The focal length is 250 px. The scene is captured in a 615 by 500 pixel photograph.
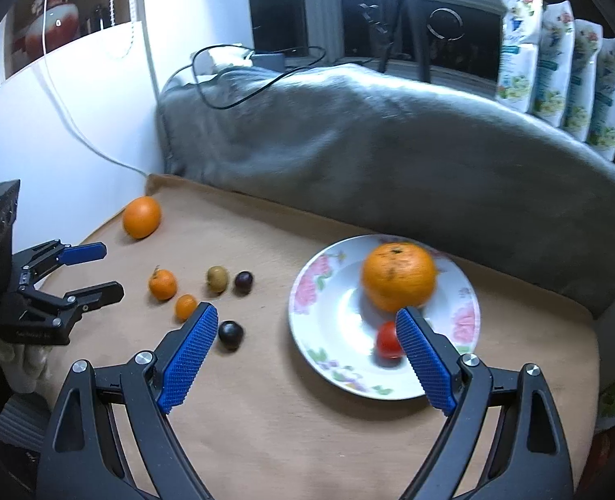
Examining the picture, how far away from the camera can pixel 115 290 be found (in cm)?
15.5

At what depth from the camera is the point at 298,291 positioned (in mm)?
230

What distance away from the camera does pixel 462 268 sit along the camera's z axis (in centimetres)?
24.5

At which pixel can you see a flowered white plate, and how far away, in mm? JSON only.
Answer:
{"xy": [336, 348], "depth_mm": 202}

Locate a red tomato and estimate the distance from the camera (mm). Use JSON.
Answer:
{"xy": [388, 341], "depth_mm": 186}

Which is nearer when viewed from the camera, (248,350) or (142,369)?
(142,369)

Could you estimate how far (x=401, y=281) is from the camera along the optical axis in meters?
0.197

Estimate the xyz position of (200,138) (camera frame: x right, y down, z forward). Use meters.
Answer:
(-0.185, -0.190, 0.371)

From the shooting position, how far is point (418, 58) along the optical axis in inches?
8.62

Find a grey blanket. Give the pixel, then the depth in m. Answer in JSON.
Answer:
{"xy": [384, 145], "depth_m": 0.215}

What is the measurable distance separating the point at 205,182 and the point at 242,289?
25.3 cm

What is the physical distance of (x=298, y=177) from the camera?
0.931ft

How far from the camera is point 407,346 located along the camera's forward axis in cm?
9.9

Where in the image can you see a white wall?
[60, 125]

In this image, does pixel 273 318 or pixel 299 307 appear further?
pixel 273 318

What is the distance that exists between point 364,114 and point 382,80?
0.043 meters

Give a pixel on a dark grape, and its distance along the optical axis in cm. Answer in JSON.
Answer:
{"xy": [230, 333], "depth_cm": 21.3}

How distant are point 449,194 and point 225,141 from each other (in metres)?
0.296

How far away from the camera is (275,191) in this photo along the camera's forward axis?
1.056ft

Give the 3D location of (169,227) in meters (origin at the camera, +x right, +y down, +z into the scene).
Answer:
(-0.227, -0.036, 0.366)

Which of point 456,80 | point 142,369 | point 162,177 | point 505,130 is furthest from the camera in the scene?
point 456,80

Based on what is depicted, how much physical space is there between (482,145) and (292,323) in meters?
0.230
